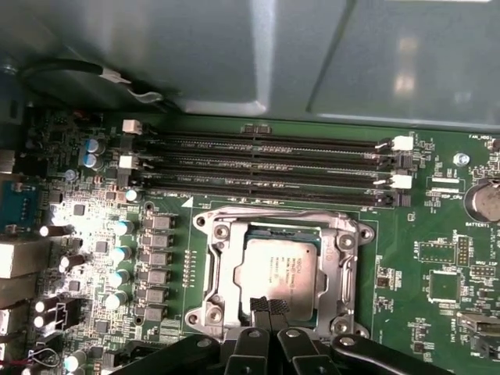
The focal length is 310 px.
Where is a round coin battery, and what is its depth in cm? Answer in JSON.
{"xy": [483, 199], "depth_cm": 16.8}
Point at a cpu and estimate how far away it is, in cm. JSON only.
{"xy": [277, 271], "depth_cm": 16.9}
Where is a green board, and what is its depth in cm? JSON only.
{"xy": [437, 234], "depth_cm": 17.3}
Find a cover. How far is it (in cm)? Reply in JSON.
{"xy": [336, 258], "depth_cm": 16.8}
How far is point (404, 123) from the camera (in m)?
0.175
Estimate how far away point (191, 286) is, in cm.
17.8
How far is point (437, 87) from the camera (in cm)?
13.0
